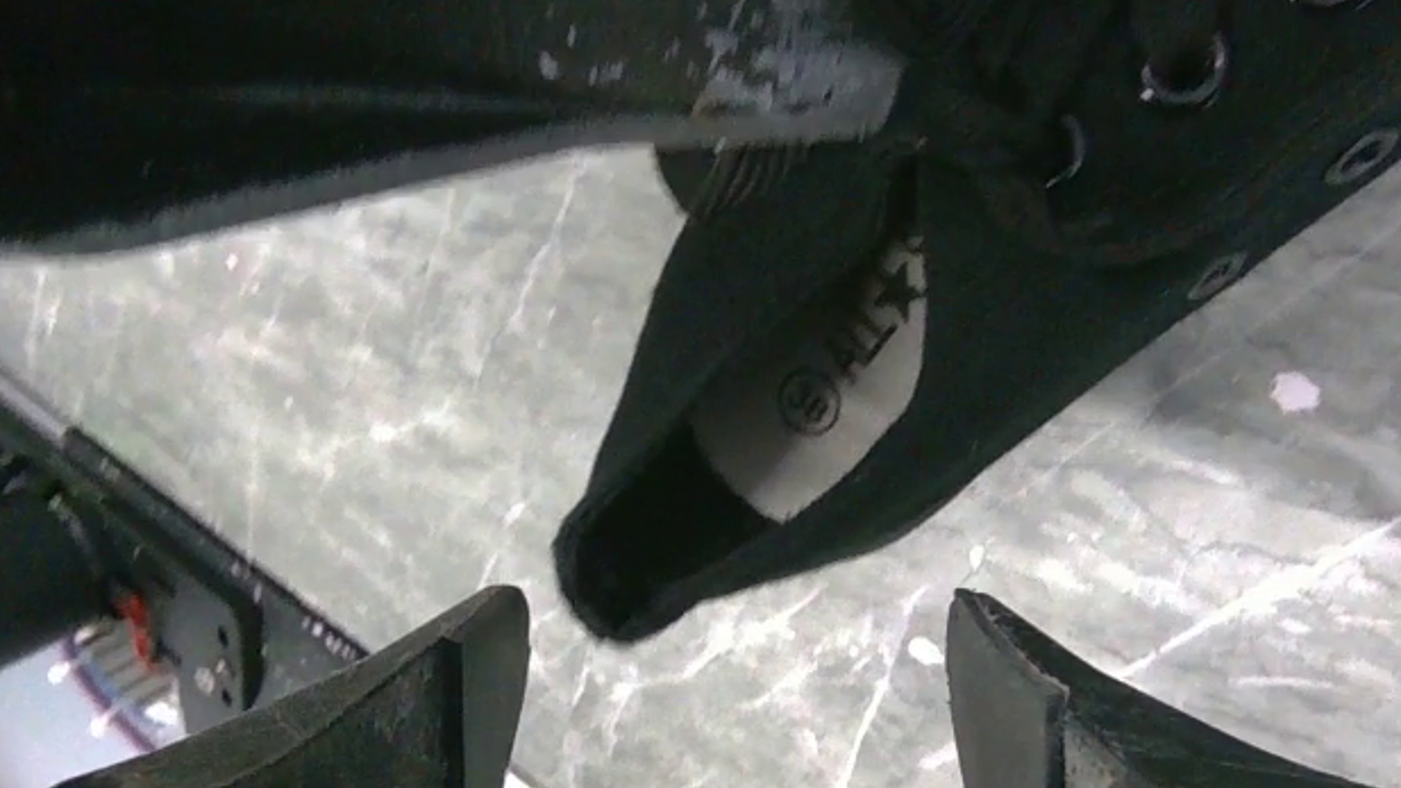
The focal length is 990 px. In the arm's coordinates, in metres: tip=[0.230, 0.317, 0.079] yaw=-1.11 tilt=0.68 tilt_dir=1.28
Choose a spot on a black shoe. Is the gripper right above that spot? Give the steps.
Black shoe: pixel (1154, 101)
Where the gripper would land: (756, 599)
Error right in the image ≈ 0.049 m
Error up in the image ≈ 0.073 m
Image right, in the arm's axes = (cos(yaw), sin(yaw)) = (cos(-1.11), sin(-1.11)) = (0.445, -0.896)
Image up, in the arm's axes = (-sin(yaw), cos(yaw)) = (0.896, 0.445)
Move = error right × image right + error up × image up = 0.049 × (0.445, -0.896) + 0.073 × (0.896, 0.445) = (0.087, -0.011) m
Target = tip + move = (0.230, 0.317) + (0.087, -0.011) = (0.317, 0.306) m
Distance to move = √(0.087² + (-0.011)²) = 0.088 m
Lined up (within 0.02 m)? 0.088 ≥ 0.02, so no
